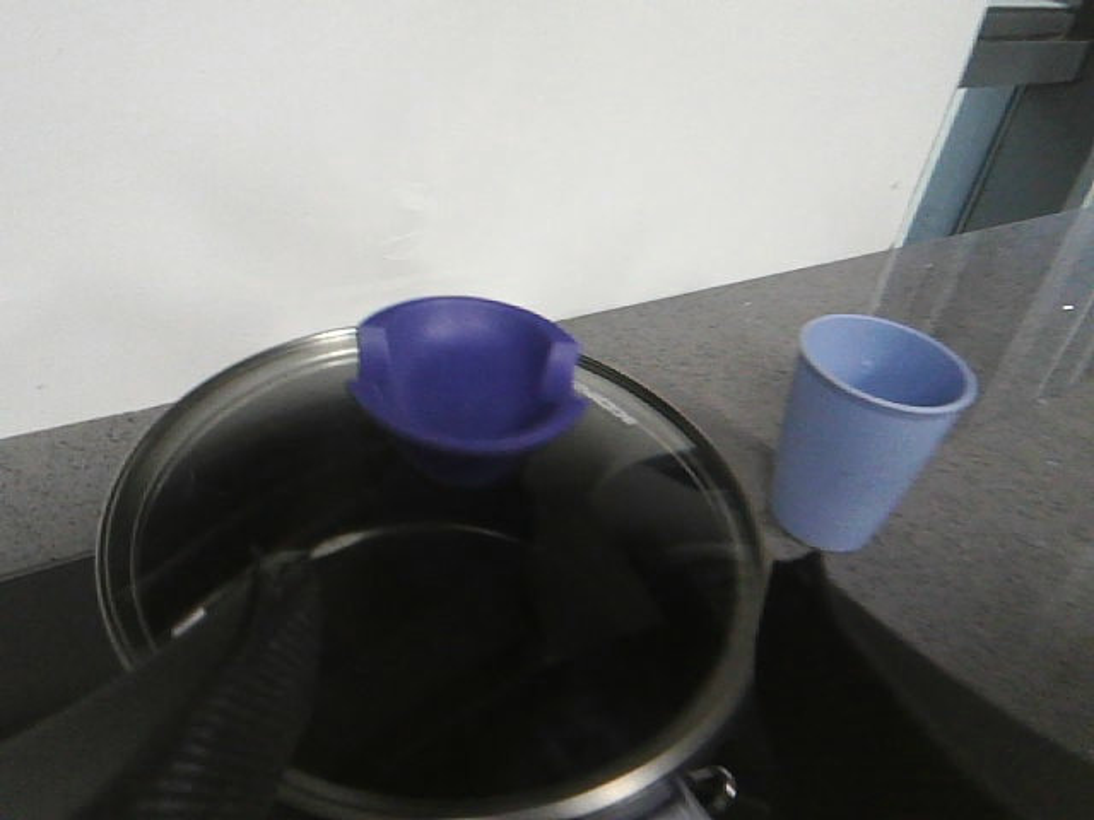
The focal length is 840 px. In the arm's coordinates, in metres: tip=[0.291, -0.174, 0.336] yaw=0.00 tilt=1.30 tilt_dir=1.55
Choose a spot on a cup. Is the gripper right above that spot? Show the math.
Cup: at (864, 456)
Where the gripper would land: below the image
Error right in the image ≈ 0.165 m
Error up in the image ≈ 0.219 m
Image right, in the arm's axes = (cos(yaw), sin(yaw)) = (cos(0.00), sin(0.00)) = (1.000, 0.000)
Image up, in the arm's axes = (-sin(yaw), cos(yaw)) = (0.000, 1.000)
Move = error right · image right + error up · image up = 0.165 · (1.000, 0.000) + 0.219 · (0.000, 1.000) = (0.165, 0.219) m
Goal = tip + move = (0.291, -0.174) + (0.165, 0.219) = (0.456, 0.045) m
Distance to move = √(0.165² + 0.219²) = 0.274 m
Lined up (within 0.02 m)? 0.274 ≥ 0.02, so no
